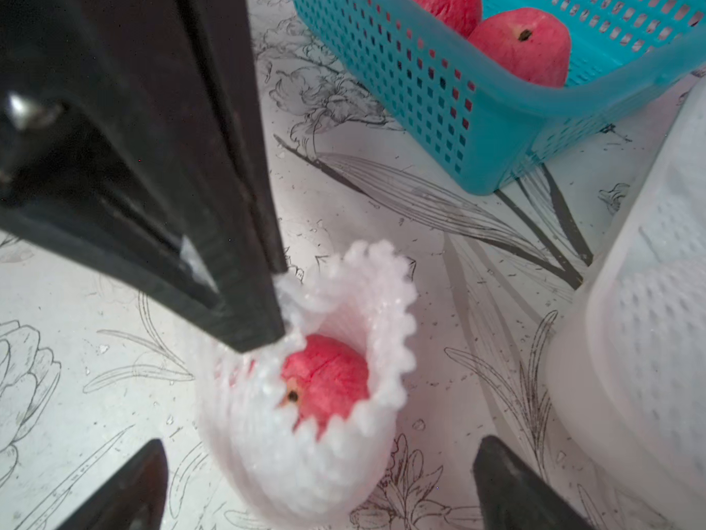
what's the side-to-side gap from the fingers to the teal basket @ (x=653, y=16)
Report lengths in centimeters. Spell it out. right by twenty-six centimetres
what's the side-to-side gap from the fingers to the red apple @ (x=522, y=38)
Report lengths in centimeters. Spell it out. right by thirteen centimetres
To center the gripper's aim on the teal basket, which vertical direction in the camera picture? up
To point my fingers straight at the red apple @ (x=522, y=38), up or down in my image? up
